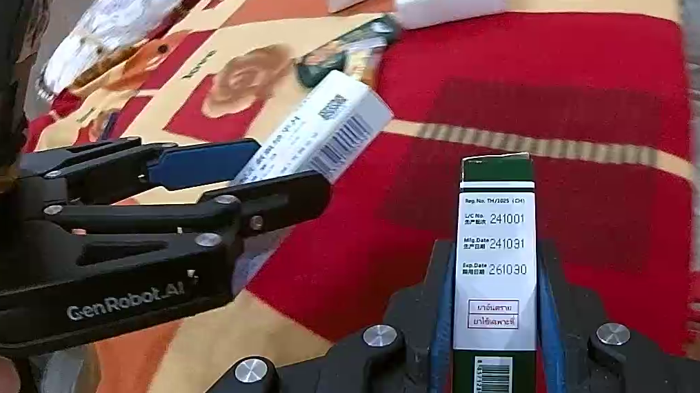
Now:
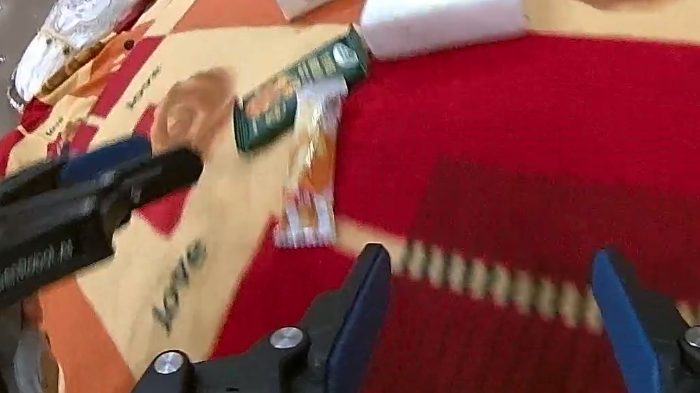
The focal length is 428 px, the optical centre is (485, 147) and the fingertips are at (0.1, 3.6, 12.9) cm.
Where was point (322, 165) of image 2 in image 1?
[368, 84]
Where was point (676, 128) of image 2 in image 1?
[602, 57]
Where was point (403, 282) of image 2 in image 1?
[419, 142]
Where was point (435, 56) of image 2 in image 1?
[443, 25]
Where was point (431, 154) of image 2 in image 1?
[442, 76]
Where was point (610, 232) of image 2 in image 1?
[555, 110]
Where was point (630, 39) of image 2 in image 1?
[575, 13]
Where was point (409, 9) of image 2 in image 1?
out of view
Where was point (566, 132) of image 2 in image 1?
[528, 61]
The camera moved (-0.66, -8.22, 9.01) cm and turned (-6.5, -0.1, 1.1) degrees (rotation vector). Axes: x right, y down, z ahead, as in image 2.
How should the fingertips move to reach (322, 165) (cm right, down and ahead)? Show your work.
Same point in image 1: (368, 84)
Lens distortion: small
With the camera's turn undone = (368, 84) rotated by (6.5, 0.1, -1.1) degrees = (364, 36)
Parallax in y = 36 - 165 = -129 px
Pixels from centre = 36 - 147 = -111 px
Depth = (focal length × move down - pixels from centre × move ahead) / parallax = (428 × (-8.22) - (-111) × 9.01) / (-129) = (-3518.16 - (-1000.11)) / (-129) = -2518.05 / (-129) = 19.5 cm
Right of the camera ≈ -7.8 cm
Down from the camera ≈ 0.8 cm
Offset = (right, down, depth) - fingertips = (-7.8, 0.8, 19.5) - (0.1, 3.6, 12.9) = (-7.9, -2.8, 6.6) cm
Between the fingers? no
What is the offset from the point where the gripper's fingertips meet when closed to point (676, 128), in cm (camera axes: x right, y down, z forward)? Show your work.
Same point in image 1: (602, 57)
Lens distortion: small
With the camera's turn undone = (602, 57) rotated by (6.5, 0.1, -1.1) degrees = (604, 2)
Parallax in y = 2 - 128 = -126 px
Pixels from centre = 2 - 147 = -145 px
Depth = (focal length × move down - pixels from centre × move ahead) / parallax = (428 × (-8.22) - (-145) × 9.01) / (-126) = (-3518.16 - (-1306.45)) / (-126) = -2211.71 / (-126) = 17.6 cm
Right of the camera ≈ 8.5 cm
Down from the camera ≈ -0.9 cm
Offset = (right, down, depth) - fingertips = (8.5, -0.9, 17.6) - (0.1, 3.6, 12.9) = (8.4, -4.5, 4.7) cm
Between the fingers? no
